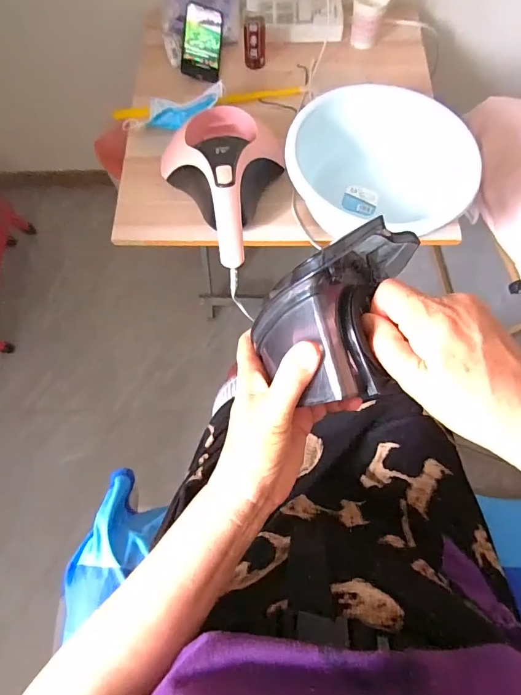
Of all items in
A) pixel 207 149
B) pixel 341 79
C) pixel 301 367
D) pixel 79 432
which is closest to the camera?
pixel 301 367

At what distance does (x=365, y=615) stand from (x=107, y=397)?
3.723ft

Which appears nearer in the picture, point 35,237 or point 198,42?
point 198,42

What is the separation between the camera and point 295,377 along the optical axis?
238mm

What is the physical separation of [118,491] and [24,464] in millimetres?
758

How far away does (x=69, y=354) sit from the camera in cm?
131.2

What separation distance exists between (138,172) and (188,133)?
120mm

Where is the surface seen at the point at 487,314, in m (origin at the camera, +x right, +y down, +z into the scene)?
(0.130, -0.019, 0.224)

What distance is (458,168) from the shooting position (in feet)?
1.988

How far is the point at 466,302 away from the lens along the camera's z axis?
8.86 inches

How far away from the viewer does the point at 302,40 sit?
85.0 cm

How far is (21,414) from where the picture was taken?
126.3 cm

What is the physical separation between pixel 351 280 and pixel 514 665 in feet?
0.830

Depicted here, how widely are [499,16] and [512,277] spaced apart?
2.370 ft

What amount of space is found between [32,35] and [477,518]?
1.868 metres

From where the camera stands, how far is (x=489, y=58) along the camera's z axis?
3.514 ft

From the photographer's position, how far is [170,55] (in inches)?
31.90

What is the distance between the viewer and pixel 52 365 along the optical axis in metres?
1.306

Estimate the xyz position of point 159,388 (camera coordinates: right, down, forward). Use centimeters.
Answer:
(-31.2, 12.6, 121.1)

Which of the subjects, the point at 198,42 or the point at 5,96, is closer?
the point at 198,42

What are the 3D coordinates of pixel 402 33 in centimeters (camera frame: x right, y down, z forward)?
(30.9, -68.5, 85.7)

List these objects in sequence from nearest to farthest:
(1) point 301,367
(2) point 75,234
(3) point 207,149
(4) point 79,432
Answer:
1. (1) point 301,367
2. (3) point 207,149
3. (4) point 79,432
4. (2) point 75,234

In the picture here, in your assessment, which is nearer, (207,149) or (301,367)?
(301,367)
